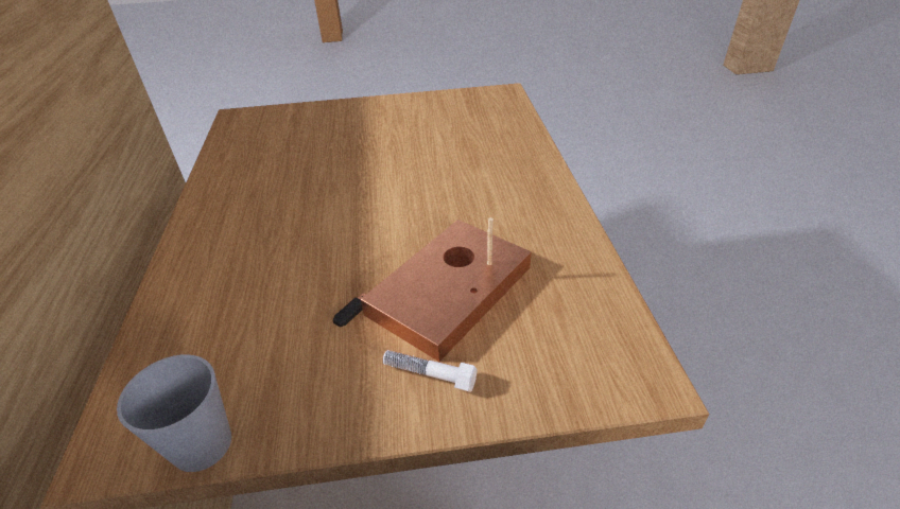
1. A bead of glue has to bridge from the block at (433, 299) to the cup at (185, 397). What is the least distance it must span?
~0.176 metres
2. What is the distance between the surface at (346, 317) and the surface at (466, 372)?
~0.163 metres
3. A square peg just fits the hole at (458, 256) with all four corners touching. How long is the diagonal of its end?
~0.039 metres
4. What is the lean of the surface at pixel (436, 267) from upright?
~90°
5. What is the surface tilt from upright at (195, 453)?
~8°
